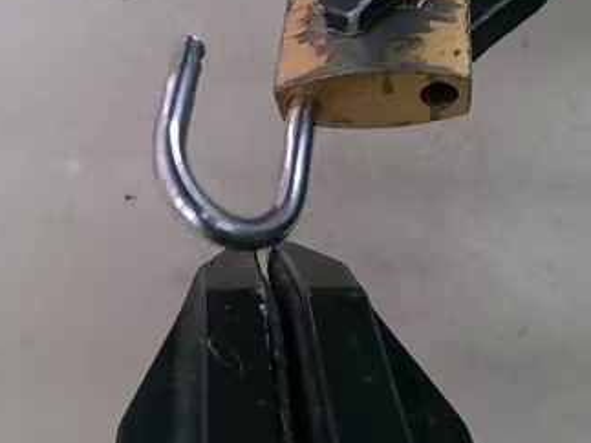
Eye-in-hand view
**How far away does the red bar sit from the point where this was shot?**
I'd need a view that shows the red bar, and this one doesn't.

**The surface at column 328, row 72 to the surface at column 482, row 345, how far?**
It comes to 10.3 cm.

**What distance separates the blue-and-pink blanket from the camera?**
No blue-and-pink blanket in view, so I can't say.

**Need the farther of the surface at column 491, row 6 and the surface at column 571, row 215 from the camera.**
The surface at column 571, row 215 is more distant.

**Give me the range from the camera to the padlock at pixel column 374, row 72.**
About 9.2 cm.

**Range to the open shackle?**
Somewhere near 9.1 cm.

